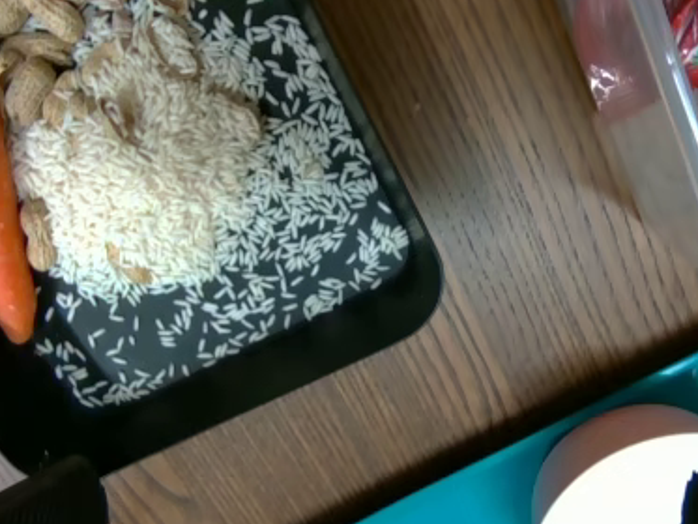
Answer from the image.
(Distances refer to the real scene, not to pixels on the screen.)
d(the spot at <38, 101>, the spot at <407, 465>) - 22 centimeters.
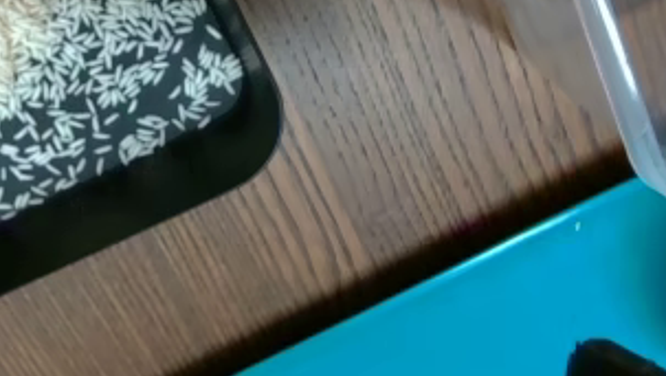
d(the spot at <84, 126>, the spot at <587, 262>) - 20 centimeters.
